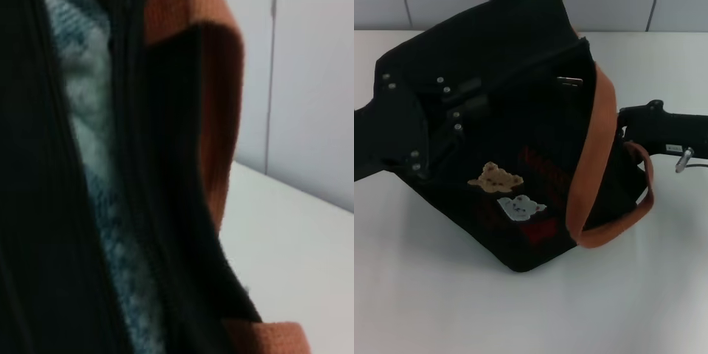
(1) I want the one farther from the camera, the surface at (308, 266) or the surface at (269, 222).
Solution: The surface at (269, 222).
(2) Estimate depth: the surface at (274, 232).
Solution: 46.1 centimeters.
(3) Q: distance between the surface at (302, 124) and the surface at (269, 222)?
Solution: 12.1 centimeters.
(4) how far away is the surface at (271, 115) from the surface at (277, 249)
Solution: 18.1 centimeters.
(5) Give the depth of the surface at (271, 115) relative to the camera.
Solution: 55.9 centimeters.
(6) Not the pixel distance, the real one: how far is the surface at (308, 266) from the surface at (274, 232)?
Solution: 5.7 centimeters.
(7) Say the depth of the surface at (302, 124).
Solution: 53.3 centimeters.
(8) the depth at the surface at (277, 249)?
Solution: 43.5 centimeters.
